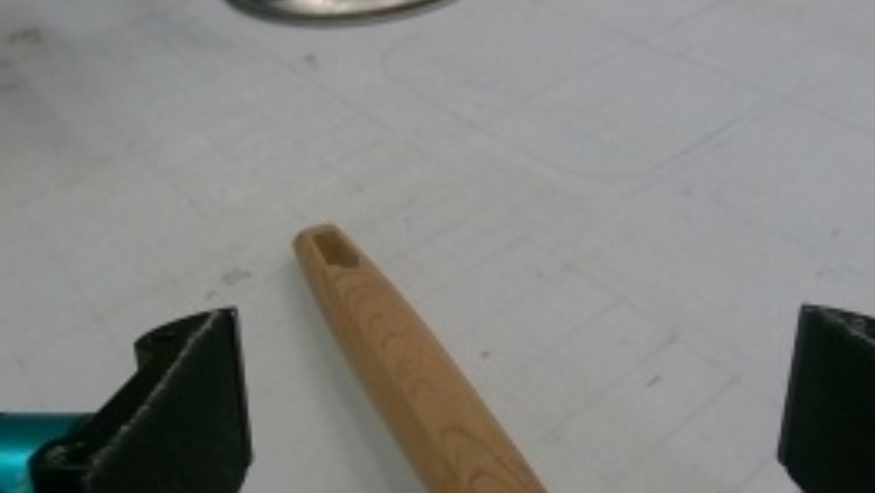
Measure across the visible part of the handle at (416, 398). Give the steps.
Actual size ≈ 2.2 cm
Opposite edges: (382, 421), (460, 369)
Size in pixels = √((460 − 382)² + (421 − 369)²) = 94 px
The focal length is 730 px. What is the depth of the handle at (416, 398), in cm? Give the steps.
Depth = focal length × actual size ÷ size in pixels = 730 × 2.2 ÷ 94 = 17.1 cm
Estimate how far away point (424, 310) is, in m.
0.211
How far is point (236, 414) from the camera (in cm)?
9.4
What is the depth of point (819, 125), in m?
0.266
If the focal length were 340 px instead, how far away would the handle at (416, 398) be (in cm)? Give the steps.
Depth = focal length × actual size ÷ size in pixels = 340 × 2.2 ÷ 94 = 8.0 cm
